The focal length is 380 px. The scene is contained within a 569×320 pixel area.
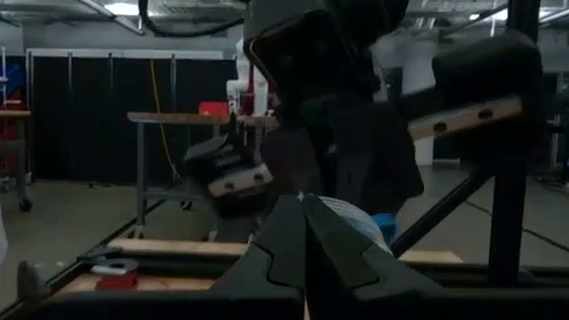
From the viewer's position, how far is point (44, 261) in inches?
96.18

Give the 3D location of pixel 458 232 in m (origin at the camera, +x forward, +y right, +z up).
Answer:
(3.354, 1.515, -0.631)

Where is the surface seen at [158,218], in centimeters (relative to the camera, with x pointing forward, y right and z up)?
(331.3, -112.8, -52.0)

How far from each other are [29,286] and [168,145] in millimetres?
3375

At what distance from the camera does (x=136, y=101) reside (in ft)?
14.968

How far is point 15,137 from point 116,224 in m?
1.391

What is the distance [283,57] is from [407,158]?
78 mm

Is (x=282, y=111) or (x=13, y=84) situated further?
(x=13, y=84)

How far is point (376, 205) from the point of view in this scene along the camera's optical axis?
174 mm

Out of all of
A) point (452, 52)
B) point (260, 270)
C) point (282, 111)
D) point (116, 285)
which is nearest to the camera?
point (260, 270)

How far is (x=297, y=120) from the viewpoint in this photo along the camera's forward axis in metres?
0.197

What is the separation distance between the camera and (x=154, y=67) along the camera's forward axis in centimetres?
455.9

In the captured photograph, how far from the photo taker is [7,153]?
3474mm

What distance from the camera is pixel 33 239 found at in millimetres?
2800

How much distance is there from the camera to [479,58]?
0.164 metres

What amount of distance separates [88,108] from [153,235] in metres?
2.498

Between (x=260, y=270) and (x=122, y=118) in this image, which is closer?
(x=260, y=270)

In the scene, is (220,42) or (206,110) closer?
(206,110)

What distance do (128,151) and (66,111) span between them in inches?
36.36

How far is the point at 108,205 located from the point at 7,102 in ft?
6.386

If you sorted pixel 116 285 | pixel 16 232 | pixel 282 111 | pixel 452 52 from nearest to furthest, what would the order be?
pixel 452 52 < pixel 282 111 < pixel 116 285 < pixel 16 232

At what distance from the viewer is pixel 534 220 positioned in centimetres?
369.2

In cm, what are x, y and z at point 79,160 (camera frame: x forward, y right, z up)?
(456.6, -256.5, -0.8)
